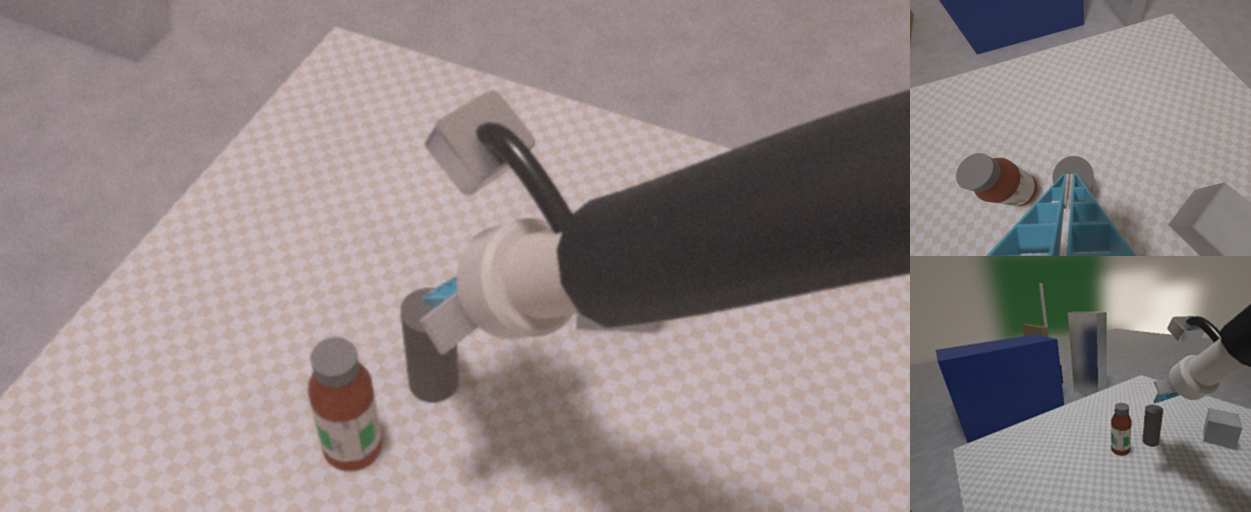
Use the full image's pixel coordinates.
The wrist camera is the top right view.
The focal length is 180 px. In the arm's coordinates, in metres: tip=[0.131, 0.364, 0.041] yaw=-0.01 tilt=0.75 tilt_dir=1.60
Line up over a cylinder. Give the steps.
Cylinder: pixel (1075, 168)
Where the gripper would land if it went straight down: (1072, 181)
Error right in the image ≈ 0.004 m
Error up in the image ≈ 0.011 m
Image right, in the arm's axes = (cos(yaw), sin(yaw)) = (cos(-0.01), sin(-0.01)) = (1.000, -0.010)
Image up, in the arm's axes = (-sin(yaw), cos(yaw)) = (0.010, 1.000)
Move = error right · image right + error up · image up = 0.004 · (1.000, -0.010) + 0.011 · (0.010, 1.000) = (0.004, 0.011) m
Target = tip + move = (0.131, 0.364) + (0.004, 0.011) = (0.135, 0.375) m
Distance to move = √(0.004² + 0.011²) = 0.012 m
Lined up before moving (within 0.02 m)? 0.012 < 0.02, so yes
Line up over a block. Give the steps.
Block: pixel (1215, 221)
Where the gripper would land if it went straight down: (1072, 181)
Error right in the image ≈ 0.132 m
Error up in the image ≈ -0.037 m
Image right, in the arm's axes = (cos(yaw), sin(yaw)) = (cos(-0.01), sin(-0.01)) = (1.000, -0.010)
Image up, in the arm's axes = (-sin(yaw), cos(yaw)) = (0.010, 1.000)
Move = error right · image right + error up · image up = 0.132 · (1.000, -0.010) + (-0.037) · (0.010, 1.000) = (0.132, -0.038) m
Target = tip + move = (0.131, 0.364) + (0.132, -0.038) = (0.263, 0.326) m
Distance to move = √(0.132² + (-0.038)²) = 0.137 m
Lined up before moving (within 0.02 m)? 0.137 ≥ 0.02, so no
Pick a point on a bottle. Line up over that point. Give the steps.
Bottle: pixel (996, 180)
Where the gripper would land if it went straight down: (1072, 181)
Error right in the image ≈ -0.064 m
Error up in the image ≈ 0.000 m
Image right, in the arm's axes = (cos(yaw), sin(yaw)) = (cos(-0.01), sin(-0.01)) = (1.000, -0.010)
Image up, in the arm's axes = (-sin(yaw), cos(yaw)) = (0.010, 1.000)
Move = error right · image right + error up · image up = -0.064 · (1.000, -0.010) + 0.000 · (0.010, 1.000) = (-0.064, 0.001) m
Target = tip + move = (0.131, 0.364) + (-0.064, 0.001) = (0.067, 0.365) m
Distance to move = √((-0.064)² + 0.001²) = 0.064 m
Lined up before moving (within 0.02 m)? 0.064 ≥ 0.02, so no
